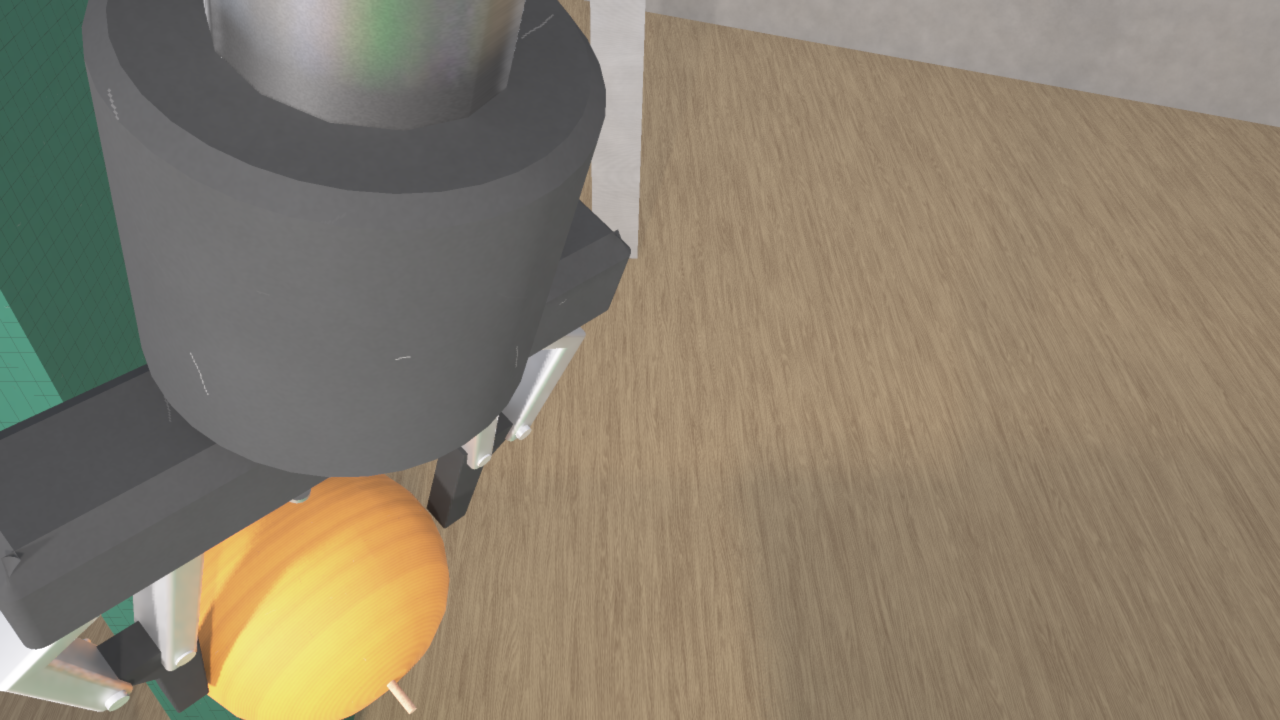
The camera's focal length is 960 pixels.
* **excess range of the spot at pixel (795,374) relative to the spot at pixel (295,678):** 1769 millimetres
* **camera depth of the spot at pixel (418,367):** 137 millimetres
* **line length the spot at pixel (293,1) to the spot at pixel (295,678):** 191 millimetres
